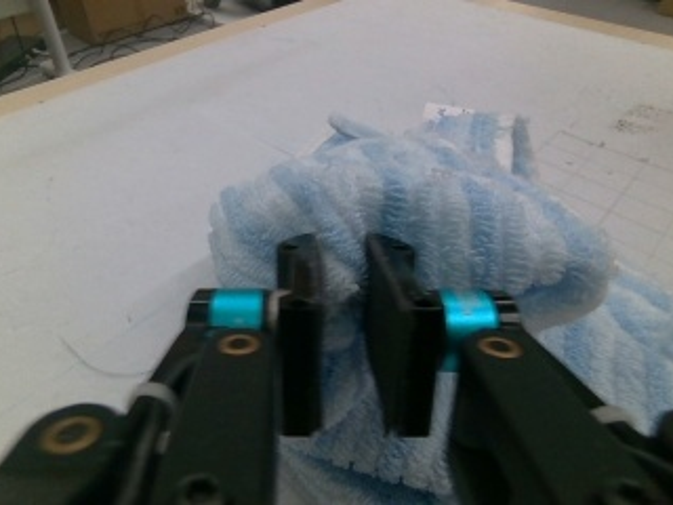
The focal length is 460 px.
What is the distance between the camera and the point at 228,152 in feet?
0.834

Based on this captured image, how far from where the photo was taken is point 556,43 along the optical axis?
39.8 centimetres

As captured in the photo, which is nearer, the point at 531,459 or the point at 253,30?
the point at 531,459

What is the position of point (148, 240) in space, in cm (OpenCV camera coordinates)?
(-8.5, -0.5, 19.9)

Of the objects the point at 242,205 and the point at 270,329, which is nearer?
the point at 270,329

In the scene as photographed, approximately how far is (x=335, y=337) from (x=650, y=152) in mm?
263

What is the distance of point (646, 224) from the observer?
0.748 feet

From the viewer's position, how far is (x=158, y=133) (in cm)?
26.5

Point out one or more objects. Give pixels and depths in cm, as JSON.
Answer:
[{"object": "towel", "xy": [470, 221], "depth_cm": 11.3}]

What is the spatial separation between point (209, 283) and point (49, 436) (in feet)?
0.442

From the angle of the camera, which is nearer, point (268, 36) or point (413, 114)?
point (413, 114)

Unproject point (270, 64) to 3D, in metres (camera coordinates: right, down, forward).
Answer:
(-0.051, -0.143, 0.344)

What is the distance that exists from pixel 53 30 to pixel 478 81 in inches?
71.04

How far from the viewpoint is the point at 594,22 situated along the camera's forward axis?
447mm

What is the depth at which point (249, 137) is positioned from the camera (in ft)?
0.874

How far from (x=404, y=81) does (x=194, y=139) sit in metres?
0.160

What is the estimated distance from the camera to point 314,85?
1.053 feet

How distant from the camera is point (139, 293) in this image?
0.177 metres
